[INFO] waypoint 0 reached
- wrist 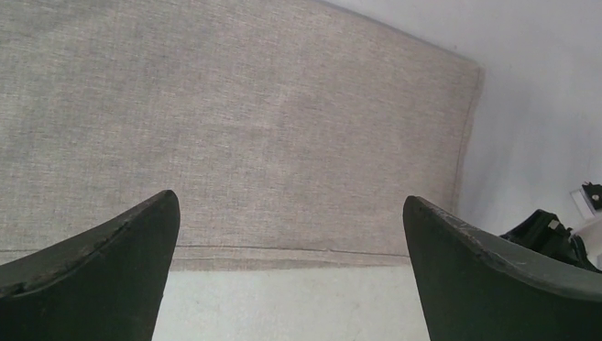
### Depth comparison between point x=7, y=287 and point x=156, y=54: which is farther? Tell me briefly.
Farther: point x=156, y=54

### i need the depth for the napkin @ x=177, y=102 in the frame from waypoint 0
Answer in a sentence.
That's 12.2 inches.

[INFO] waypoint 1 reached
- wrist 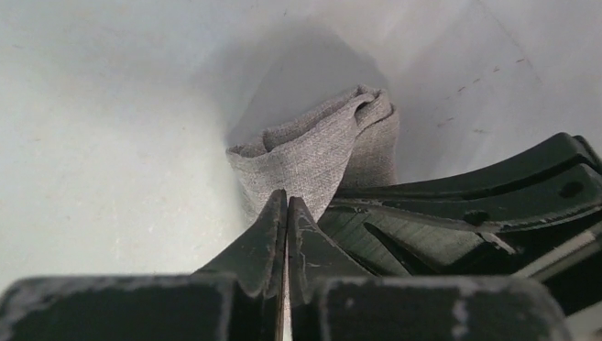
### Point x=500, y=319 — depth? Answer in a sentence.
It's roughly 1.3 inches from the lens.

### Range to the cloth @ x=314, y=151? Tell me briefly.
6.3 inches from the camera.

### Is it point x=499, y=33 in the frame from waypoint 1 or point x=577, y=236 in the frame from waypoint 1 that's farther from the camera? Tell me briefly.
Point x=499, y=33 in the frame from waypoint 1, I'd say.

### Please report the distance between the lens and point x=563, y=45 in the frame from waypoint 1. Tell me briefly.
Maybe 9.7 inches.

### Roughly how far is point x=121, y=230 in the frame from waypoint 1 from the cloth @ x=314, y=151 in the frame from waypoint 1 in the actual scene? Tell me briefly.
3.6 inches

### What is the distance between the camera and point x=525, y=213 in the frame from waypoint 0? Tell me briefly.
Somewhere near 21.5 inches.

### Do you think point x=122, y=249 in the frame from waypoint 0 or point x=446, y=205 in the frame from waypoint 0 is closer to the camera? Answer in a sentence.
Pretty sure it's point x=122, y=249 in the frame from waypoint 0.

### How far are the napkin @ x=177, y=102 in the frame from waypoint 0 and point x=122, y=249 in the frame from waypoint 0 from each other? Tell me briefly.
Just about 8.9 inches.

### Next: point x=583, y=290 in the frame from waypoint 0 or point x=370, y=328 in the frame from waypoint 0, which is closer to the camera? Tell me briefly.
Looks like point x=583, y=290 in the frame from waypoint 0.

